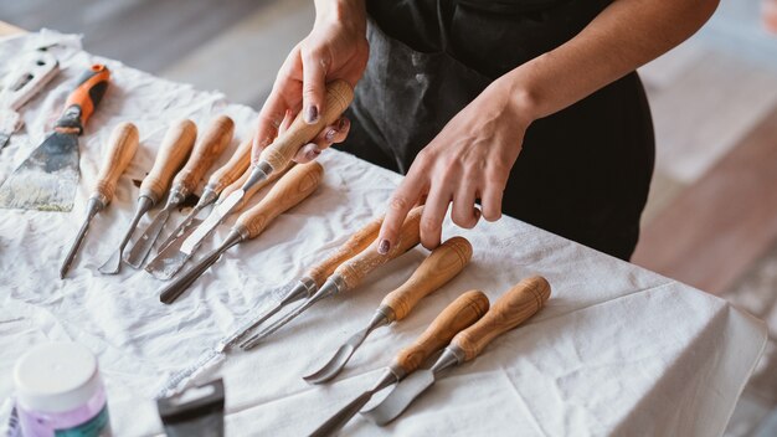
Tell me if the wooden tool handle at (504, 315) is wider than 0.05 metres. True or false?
false
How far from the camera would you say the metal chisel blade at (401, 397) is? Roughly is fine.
1.5 metres
